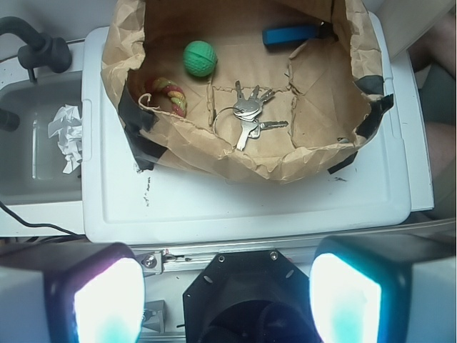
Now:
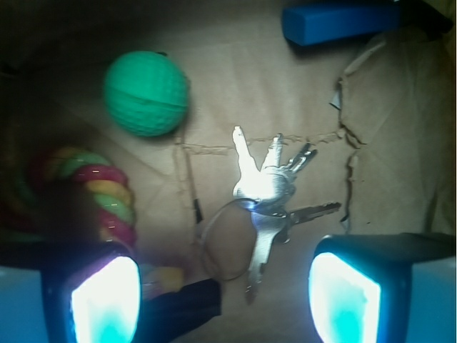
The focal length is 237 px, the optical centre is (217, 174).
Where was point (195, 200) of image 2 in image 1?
[214, 109]
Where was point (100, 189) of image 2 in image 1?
[174, 94]
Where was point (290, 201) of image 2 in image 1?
[261, 118]
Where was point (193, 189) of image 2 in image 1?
[213, 104]
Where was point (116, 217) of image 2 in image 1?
[179, 107]
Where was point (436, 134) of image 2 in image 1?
[343, 90]
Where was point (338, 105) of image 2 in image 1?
[288, 74]
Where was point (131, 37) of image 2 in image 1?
[194, 39]
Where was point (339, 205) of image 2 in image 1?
[287, 123]
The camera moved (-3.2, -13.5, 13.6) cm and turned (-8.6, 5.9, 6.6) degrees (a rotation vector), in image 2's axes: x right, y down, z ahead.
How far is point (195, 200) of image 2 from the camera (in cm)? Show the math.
In image 1: (214, 109)
Lens distortion: small
Without the rotation = (214, 109) rotated by (8.6, -5.9, -6.6) degrees = (179, 70)
Shift in y = 70 − 200 = -130 px
Pixels from centre = 70 − 174 = -104 px
Depth = (focal length × move down − pixels from centre × move ahead) / shift = (237 × (-13.5) − (-104) × 13.6) / (-130) = (-3199.5 − (-1414.4)) / (-130) = -1785.1 / (-130) = 13.7 cm
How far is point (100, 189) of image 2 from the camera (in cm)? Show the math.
In image 1: (174, 94)
Lens distortion: small
Without the rotation = (174, 94) rotated by (8.6, -5.9, -6.6) degrees = (132, 57)
Shift in y = 57 − 189 = -132 px
Pixels from centre = 57 − 174 = -117 px
Depth = (focal length × move down − pixels from centre × move ahead) / shift = (237 × (-13.5) − (-117) × 13.6) / (-132) = (-3199.5 − (-1591.2)) / (-132) = -1608.3 / (-132) = 12.2 cm
